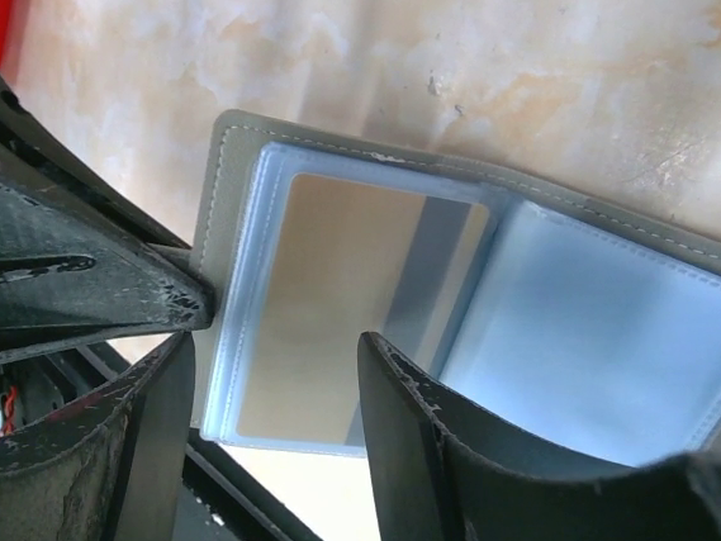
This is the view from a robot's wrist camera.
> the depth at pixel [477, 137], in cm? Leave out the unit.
16.3
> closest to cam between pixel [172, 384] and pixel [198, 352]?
pixel [172, 384]
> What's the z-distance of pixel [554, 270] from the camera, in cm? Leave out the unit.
15.2
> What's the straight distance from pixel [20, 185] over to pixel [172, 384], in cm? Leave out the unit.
6.4
